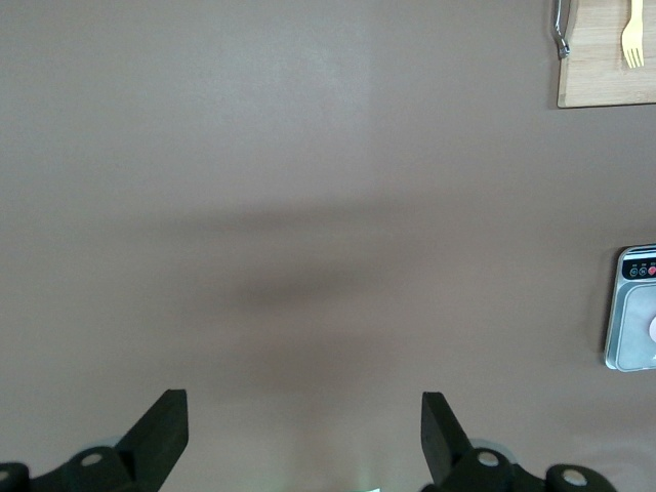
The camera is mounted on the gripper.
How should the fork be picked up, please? Gently, by its handle, please.
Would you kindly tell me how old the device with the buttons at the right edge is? Sorry, the photo can't show its age.
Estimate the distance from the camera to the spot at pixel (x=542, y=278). 0.586 meters
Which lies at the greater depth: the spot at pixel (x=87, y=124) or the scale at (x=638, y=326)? the scale at (x=638, y=326)
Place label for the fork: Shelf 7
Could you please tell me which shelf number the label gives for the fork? Shelf 7
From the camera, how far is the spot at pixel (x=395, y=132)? 0.507 meters
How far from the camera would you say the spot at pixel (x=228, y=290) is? 0.541 meters
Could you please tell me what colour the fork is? Pale beige
